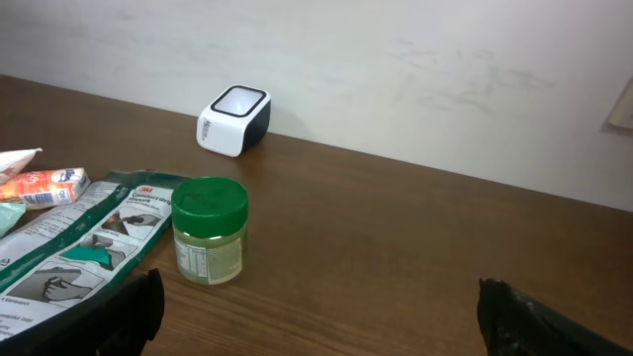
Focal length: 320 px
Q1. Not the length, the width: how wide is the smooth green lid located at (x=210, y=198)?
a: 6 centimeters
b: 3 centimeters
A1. a

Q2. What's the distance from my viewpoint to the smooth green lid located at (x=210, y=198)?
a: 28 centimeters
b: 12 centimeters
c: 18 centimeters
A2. a

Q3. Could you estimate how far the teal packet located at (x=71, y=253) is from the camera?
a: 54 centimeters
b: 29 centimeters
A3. b

